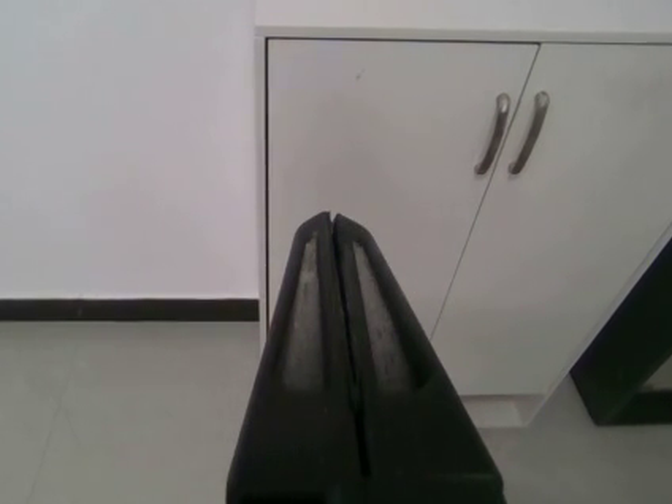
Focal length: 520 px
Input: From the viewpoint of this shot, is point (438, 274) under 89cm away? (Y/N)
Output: Y.
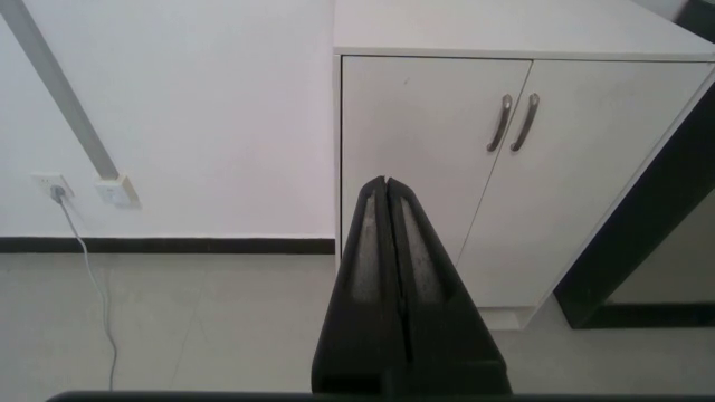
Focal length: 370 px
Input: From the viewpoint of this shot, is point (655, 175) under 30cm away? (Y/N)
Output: N.
